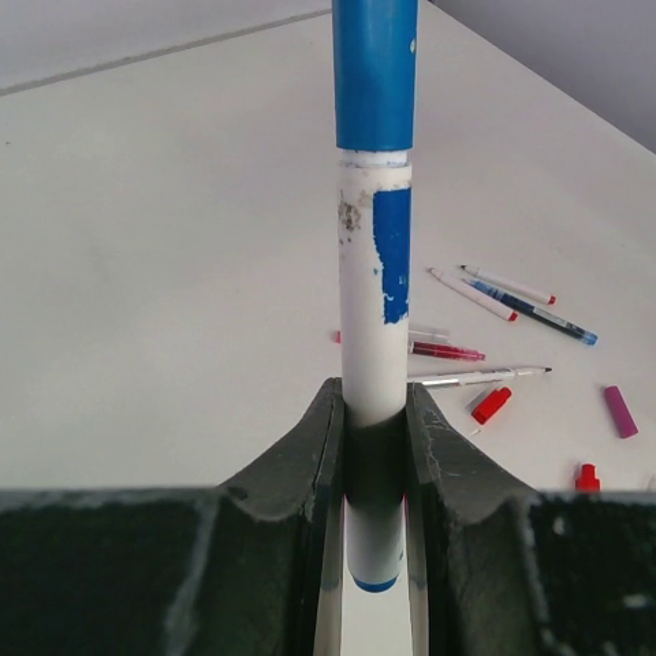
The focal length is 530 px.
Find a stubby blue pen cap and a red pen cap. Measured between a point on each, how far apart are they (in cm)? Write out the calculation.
Stubby blue pen cap: at (375, 30), depth ≈ 8.7 cm
Red pen cap: at (496, 399), depth ≈ 39.2 cm
Difference in the image plane ≈ 13.3 cm
Depth difference = 39.2 - 8.7 = 30.5 cm
Straight-line distance = √(difference in the image plane² + depth difference²) = √(13.3² + 30.5²) = 33.3 cm
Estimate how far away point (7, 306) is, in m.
0.379
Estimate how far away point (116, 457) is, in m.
0.332
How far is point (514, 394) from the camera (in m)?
0.407
